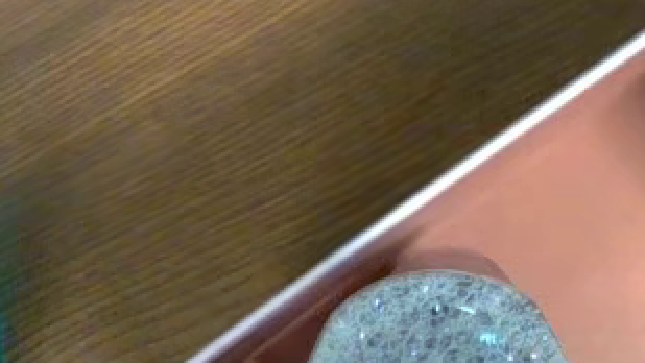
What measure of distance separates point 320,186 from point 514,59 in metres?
0.079

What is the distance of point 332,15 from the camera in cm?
24.1

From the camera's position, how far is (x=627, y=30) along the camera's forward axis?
219 millimetres

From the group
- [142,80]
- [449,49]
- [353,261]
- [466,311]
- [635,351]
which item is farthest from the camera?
[142,80]

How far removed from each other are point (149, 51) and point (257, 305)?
9.6 centimetres

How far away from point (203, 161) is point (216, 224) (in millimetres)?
22

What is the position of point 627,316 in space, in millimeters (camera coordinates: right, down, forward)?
(99, 44, 206)

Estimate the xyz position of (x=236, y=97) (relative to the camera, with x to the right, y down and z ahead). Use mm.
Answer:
(-28, -28, 244)

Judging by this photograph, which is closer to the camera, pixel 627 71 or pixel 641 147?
pixel 627 71

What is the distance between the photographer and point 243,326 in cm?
13.6

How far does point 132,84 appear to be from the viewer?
0.253 meters

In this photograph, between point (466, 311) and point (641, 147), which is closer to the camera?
point (466, 311)

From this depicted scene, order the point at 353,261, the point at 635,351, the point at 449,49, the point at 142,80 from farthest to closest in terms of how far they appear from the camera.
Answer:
1. the point at 142,80
2. the point at 449,49
3. the point at 635,351
4. the point at 353,261

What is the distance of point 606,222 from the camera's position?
0.211 meters

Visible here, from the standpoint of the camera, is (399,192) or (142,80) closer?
(399,192)

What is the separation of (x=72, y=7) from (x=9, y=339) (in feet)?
0.382

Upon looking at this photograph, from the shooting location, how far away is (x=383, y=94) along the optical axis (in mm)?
233

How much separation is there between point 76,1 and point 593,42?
18.0 cm

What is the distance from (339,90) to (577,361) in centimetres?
12.1

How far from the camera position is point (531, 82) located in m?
0.223

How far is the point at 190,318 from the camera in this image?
23.7 cm

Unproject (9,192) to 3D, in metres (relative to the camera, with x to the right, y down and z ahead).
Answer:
(-0.105, 0.005, 0.257)

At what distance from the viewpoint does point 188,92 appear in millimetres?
248
